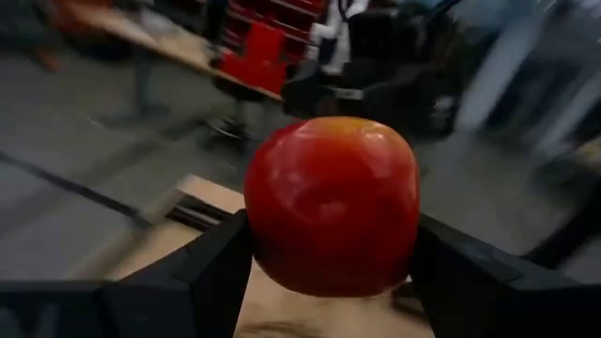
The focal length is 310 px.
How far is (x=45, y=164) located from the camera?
2.011 m

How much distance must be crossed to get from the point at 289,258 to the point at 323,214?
0.055 feet

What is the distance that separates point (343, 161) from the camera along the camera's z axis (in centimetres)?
7.8

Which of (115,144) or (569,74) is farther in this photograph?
(569,74)

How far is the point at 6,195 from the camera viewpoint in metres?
1.706

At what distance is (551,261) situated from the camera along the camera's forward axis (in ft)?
1.735

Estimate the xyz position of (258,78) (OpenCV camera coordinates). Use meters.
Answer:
(-0.314, -0.667, 2.160)

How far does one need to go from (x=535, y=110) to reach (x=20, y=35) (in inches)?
264.40

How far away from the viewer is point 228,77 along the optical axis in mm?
2248

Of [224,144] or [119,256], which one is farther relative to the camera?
[224,144]

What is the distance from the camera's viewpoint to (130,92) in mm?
3372

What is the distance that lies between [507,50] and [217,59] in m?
4.350

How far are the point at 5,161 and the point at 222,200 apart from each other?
2.019 metres

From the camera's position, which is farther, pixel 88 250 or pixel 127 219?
pixel 127 219

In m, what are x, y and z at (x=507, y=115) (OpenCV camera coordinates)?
(3.152, -0.865, 4.636)

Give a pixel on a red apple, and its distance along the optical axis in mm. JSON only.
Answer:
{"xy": [331, 204], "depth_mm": 78}

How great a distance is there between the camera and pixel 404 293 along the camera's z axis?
0.661 meters

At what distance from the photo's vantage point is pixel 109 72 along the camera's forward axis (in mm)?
3637
